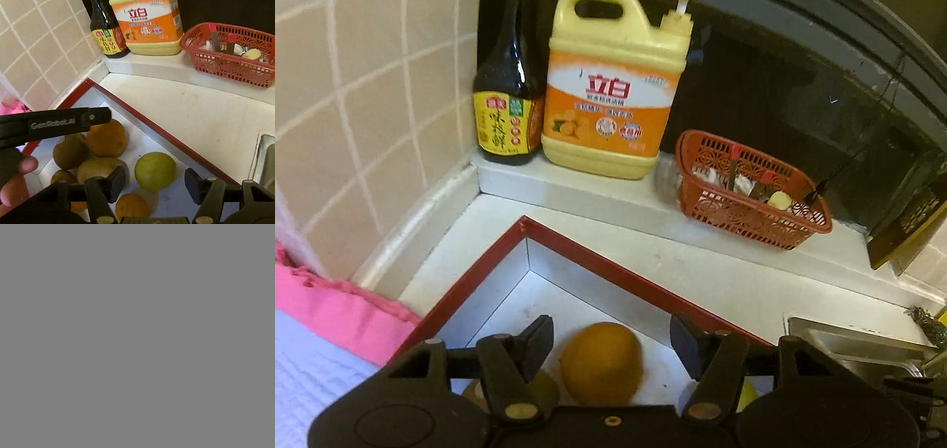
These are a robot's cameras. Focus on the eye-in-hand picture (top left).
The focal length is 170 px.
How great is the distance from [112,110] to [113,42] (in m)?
0.20

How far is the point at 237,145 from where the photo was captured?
0.807 feet

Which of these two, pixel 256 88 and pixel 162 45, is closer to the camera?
pixel 256 88

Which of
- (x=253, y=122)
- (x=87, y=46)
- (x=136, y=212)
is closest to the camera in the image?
(x=136, y=212)

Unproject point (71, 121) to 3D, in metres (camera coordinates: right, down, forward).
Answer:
(-0.057, 0.007, 0.138)

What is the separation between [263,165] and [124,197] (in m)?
0.22

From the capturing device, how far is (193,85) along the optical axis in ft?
1.19

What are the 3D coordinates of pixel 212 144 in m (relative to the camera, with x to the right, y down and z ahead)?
(0.126, 0.053, 0.265)

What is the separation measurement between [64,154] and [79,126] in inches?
5.04

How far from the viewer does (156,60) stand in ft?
1.30

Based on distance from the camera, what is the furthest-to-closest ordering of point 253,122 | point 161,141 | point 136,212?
point 253,122
point 161,141
point 136,212

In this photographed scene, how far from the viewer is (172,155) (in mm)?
219

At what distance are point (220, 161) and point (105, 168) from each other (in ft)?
0.59

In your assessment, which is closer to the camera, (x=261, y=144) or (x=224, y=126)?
(x=261, y=144)

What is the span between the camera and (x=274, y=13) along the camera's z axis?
0.686 feet

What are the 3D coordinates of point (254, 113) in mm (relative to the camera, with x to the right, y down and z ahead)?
(221, -2, 270)

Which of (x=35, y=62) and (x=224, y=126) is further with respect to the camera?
(x=35, y=62)

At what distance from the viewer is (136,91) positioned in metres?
0.41

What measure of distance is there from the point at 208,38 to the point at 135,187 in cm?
35.0

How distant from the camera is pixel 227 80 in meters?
0.30

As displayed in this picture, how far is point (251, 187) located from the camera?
2.64 inches

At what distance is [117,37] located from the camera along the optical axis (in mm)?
407

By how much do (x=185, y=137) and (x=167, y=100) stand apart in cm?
10.0
